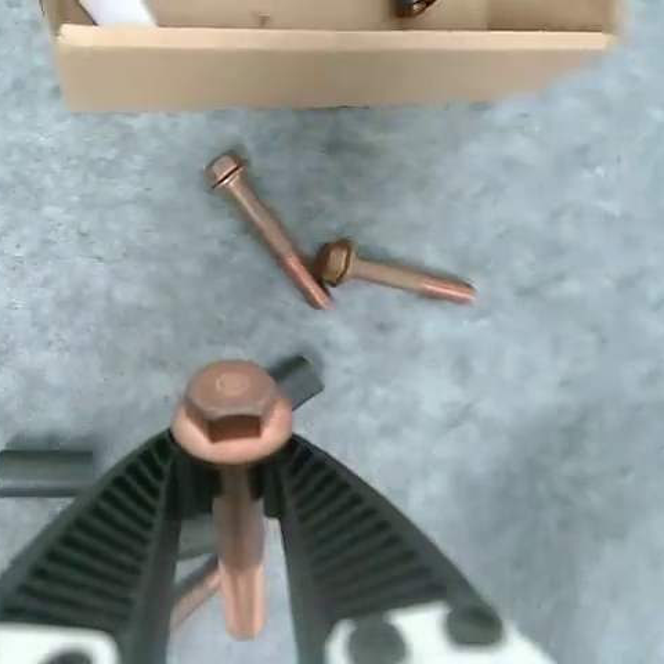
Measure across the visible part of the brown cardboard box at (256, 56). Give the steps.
Real size ≈ 18.5 cm
Endpoints: (56, 56), (599, 56)
Apparent size = 599 - 56 = 543 px
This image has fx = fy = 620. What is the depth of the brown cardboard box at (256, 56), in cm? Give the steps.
Depth = focal length × real size / apparent size = 620 × 18.5 / 543 = 21.1 cm
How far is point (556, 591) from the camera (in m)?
0.32
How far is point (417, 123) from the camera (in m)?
0.28
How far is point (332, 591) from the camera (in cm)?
8.6
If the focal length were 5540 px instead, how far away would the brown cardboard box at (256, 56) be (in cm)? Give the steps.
Depth = focal length × real size / apparent size = 5540 × 18.5 / 543 = 188.7 cm
